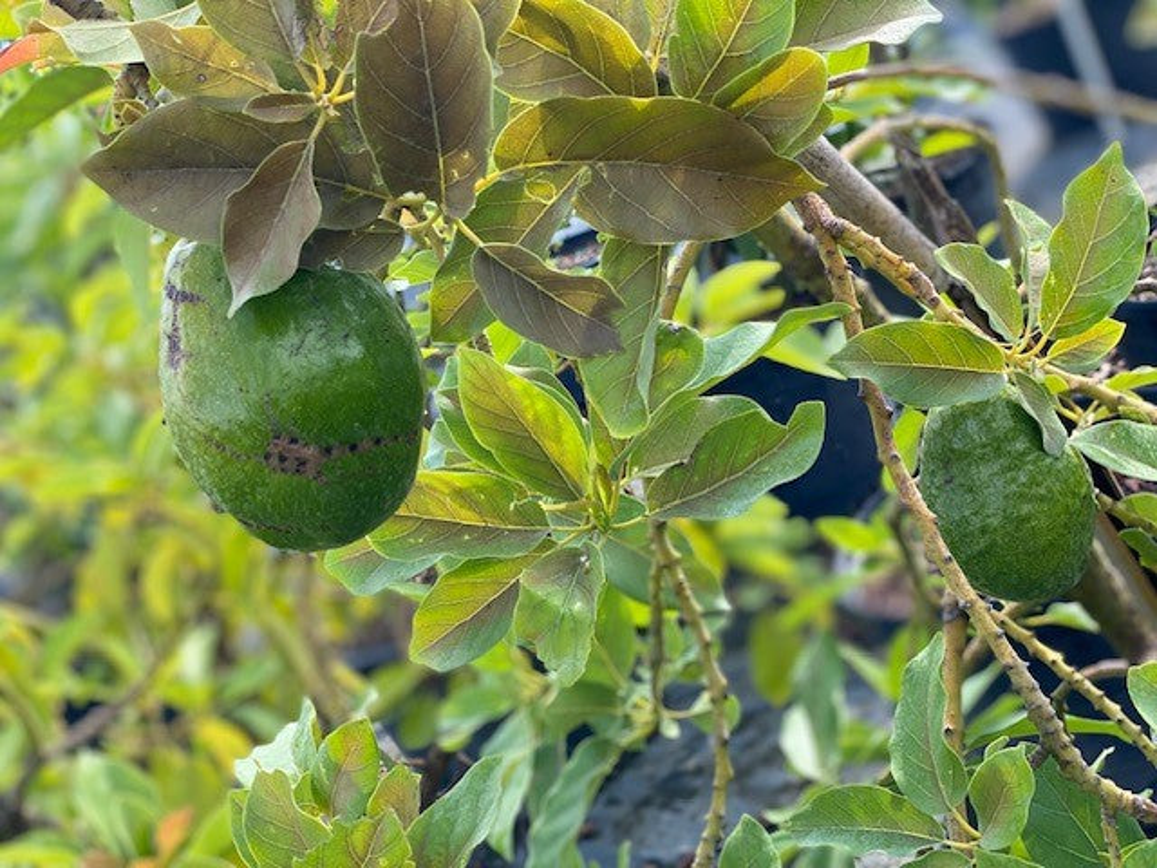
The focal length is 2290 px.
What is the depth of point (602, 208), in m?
0.774
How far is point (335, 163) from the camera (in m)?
0.751
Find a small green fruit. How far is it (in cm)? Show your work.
Position in the image: (291, 398)
Edges: (176, 250), (382, 521)
Apparent size = √((382 - 176)² + (521 - 250)²) = 340 px
Actual size ≈ 11.4 cm
Depth = focal length · actual size / apparent size = 2290 · 11.4 / 340 = 76.8 cm
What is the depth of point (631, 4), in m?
0.792
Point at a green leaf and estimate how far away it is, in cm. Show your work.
Position in the image: (657, 165)
Edges: (501, 132), (812, 187)
Apparent size = √((812 - 501)² + (187 - 132)²) = 316 px
Actual size ≈ 10.5 cm
Depth = focal length · actual size / apparent size = 2290 · 10.5 / 316 = 76.1 cm
